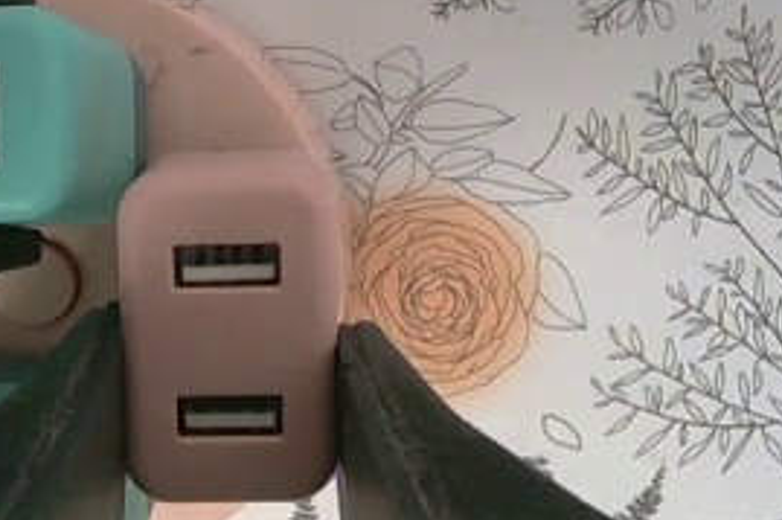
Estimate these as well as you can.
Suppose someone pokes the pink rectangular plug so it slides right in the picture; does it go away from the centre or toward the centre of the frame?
toward the centre
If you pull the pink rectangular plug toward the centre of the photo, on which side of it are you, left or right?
right
